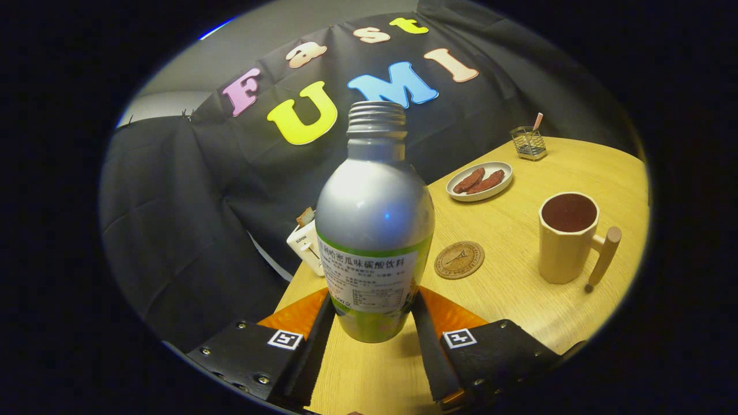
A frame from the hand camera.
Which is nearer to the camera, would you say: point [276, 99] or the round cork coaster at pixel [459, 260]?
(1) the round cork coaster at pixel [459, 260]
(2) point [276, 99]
1
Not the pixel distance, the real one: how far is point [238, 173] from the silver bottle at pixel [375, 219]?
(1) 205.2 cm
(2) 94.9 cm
2
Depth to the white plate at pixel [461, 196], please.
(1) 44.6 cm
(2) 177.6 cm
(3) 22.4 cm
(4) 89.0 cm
1
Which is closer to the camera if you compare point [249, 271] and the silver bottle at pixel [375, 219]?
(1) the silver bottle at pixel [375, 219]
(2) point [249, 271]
1
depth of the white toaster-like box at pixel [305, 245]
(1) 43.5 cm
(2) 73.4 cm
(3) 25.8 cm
1
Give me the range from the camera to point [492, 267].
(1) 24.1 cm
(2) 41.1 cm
1
